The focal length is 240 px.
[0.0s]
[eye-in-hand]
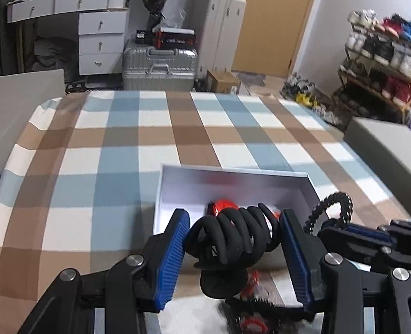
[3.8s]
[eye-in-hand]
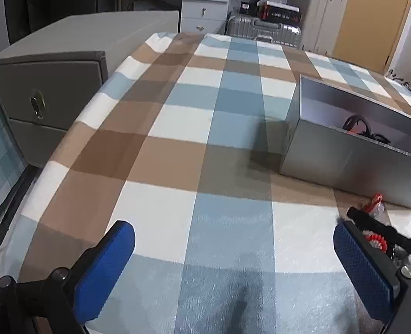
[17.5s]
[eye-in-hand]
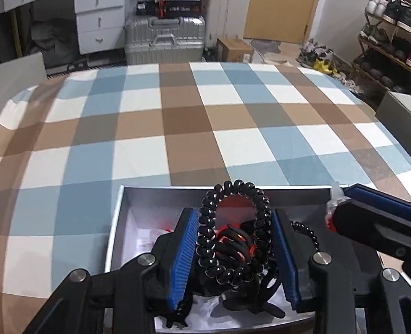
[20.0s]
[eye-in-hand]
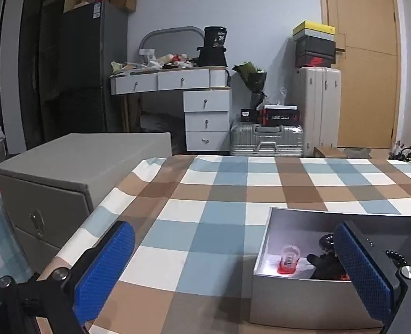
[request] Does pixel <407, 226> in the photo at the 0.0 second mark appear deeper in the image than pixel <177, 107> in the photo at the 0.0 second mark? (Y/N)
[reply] N.
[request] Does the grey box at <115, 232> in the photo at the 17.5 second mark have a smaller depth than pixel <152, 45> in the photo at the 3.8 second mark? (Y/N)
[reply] Y.
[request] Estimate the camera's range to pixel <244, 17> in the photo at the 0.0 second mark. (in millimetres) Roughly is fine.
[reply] Around 1866 millimeters.
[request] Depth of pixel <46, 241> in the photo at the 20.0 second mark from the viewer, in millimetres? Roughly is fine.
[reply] Around 452 millimeters.
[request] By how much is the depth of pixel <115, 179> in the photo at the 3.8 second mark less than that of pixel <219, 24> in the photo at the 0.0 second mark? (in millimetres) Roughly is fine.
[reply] 1225 millimeters.
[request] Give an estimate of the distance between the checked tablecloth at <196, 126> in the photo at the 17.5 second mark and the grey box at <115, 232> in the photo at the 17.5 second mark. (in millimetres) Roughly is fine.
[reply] Around 202 millimeters.
